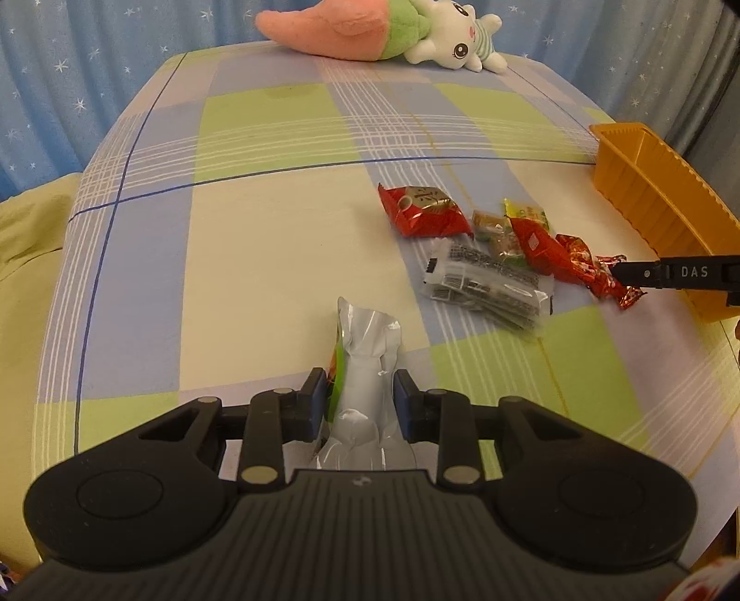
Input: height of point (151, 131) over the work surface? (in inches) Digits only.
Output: 0.0
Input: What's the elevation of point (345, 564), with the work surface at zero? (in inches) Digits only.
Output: 5.0
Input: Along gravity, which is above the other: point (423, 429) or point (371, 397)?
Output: point (423, 429)
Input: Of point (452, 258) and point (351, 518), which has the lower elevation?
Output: point (452, 258)
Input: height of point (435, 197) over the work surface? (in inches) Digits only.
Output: 1.2
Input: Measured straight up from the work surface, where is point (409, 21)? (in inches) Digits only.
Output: 3.0
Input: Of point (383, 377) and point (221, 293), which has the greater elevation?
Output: point (383, 377)
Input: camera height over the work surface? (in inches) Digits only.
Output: 7.1
